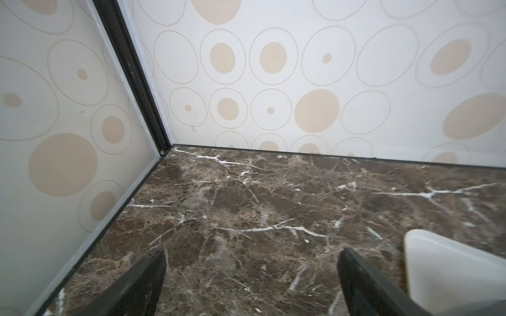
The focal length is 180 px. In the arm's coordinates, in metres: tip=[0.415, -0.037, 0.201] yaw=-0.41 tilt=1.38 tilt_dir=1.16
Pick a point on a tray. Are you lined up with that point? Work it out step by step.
Tray: at (451, 270)
Where the gripper would land, going straight down: below the image
Error right in the image ≈ 0.291 m
Error up in the image ≈ 0.062 m
Image right, in the arm's axes = (cos(yaw), sin(yaw)) = (cos(-0.41), sin(-0.41)) = (0.917, -0.399)
Image up, in the arm's axes = (-sin(yaw), cos(yaw)) = (0.399, 0.917)
Move = error right × image right + error up × image up = 0.291 × (0.917, -0.399) + 0.062 × (0.399, 0.917) = (0.292, -0.059) m
Target = tip + move = (0.415, -0.037) + (0.292, -0.059) = (0.707, -0.096) m
Distance to move = √(0.292² + (-0.059)²) = 0.298 m
Lined up (within 0.02 m)? 0.298 ≥ 0.02, so no
